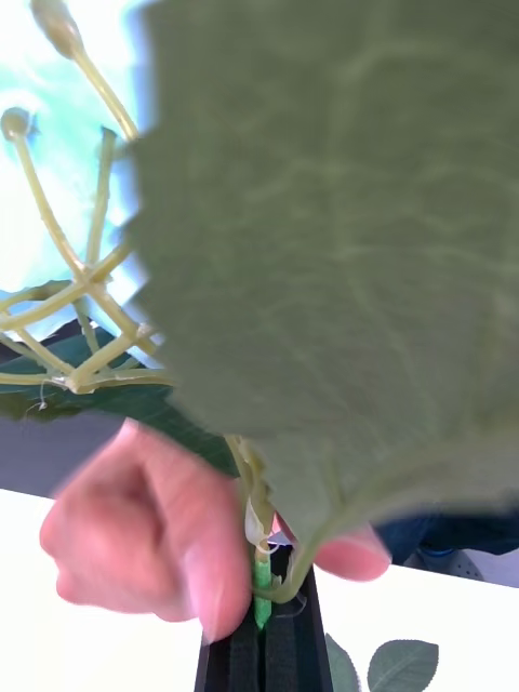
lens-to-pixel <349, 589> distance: 16 inches.
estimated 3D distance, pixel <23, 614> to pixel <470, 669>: 16 inches.
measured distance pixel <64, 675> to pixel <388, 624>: 12 inches.
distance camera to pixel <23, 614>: 16 inches.
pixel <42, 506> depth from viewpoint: 21 inches.
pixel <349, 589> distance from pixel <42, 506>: 15 inches.
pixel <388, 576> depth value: 17 inches.
